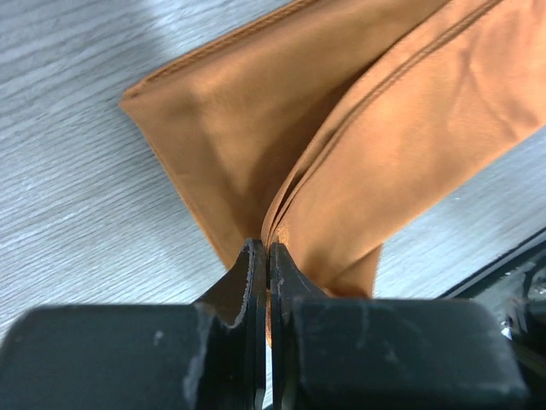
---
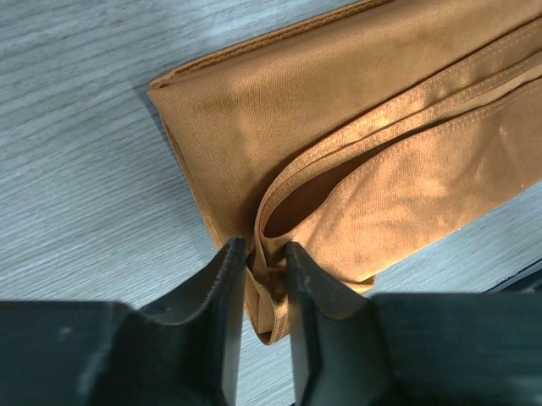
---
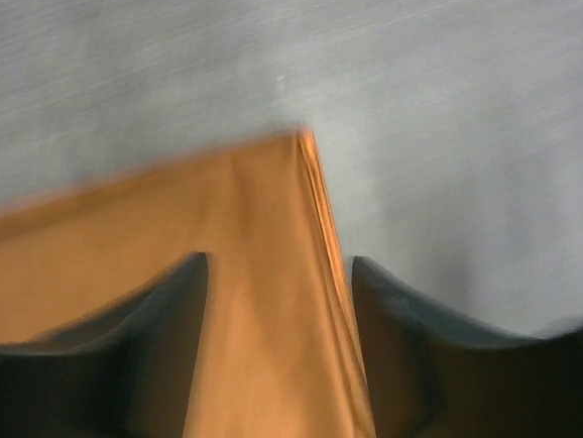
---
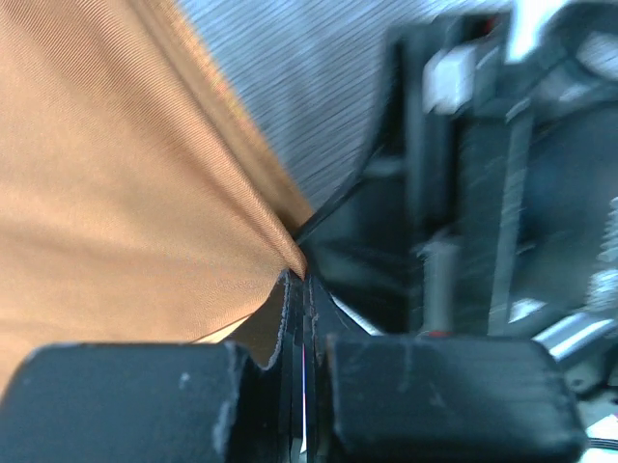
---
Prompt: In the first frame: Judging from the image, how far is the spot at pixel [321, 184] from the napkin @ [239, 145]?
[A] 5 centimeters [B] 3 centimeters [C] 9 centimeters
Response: [A] 5 centimeters

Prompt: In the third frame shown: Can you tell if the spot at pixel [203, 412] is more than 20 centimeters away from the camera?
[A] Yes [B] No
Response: [A] Yes

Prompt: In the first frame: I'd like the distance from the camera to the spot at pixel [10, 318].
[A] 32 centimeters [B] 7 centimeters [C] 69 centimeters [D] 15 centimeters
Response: [D] 15 centimeters

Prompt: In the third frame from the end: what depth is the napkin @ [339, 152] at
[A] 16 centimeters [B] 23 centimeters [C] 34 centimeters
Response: [A] 16 centimeters

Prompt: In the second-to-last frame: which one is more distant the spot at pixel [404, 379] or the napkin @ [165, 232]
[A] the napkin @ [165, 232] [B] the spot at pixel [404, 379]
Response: [A] the napkin @ [165, 232]

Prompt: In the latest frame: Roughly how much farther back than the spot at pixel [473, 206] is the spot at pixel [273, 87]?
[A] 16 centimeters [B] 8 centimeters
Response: [B] 8 centimeters

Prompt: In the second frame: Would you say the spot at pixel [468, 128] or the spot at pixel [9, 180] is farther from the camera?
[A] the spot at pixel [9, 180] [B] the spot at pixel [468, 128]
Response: [B] the spot at pixel [468, 128]

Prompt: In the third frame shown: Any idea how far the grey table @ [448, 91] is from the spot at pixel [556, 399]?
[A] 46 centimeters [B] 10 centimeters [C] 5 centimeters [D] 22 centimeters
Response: [D] 22 centimeters

